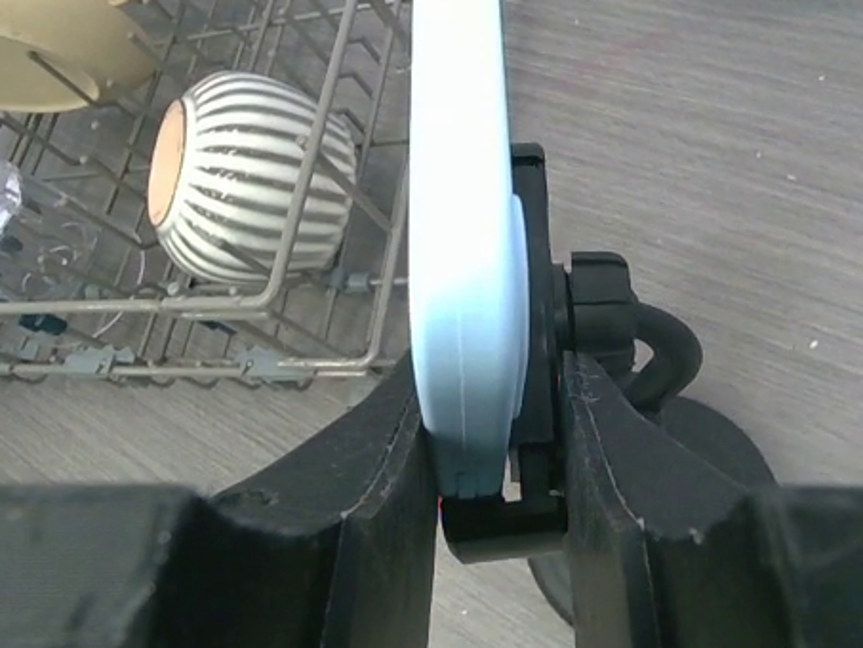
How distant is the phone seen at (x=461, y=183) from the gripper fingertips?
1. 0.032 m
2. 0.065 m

2

